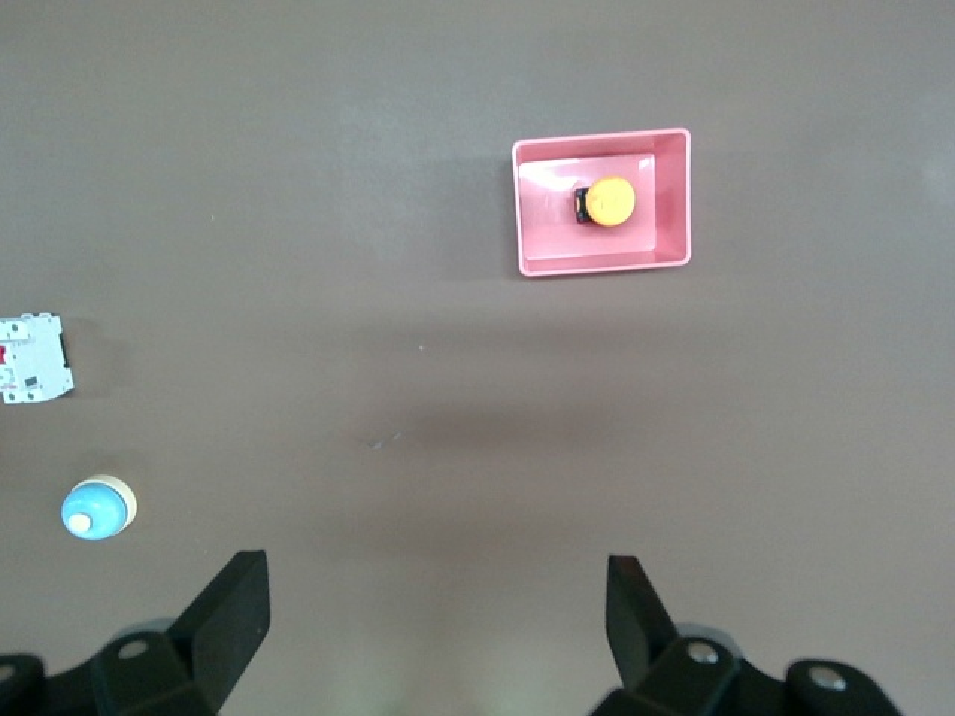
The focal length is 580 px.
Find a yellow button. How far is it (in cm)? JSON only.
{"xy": [609, 200], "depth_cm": 46.2}
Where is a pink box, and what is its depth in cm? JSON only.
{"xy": [675, 194], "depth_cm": 49.7}
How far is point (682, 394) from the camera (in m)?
0.581
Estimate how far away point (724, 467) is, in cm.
59.8
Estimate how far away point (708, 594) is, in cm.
62.9
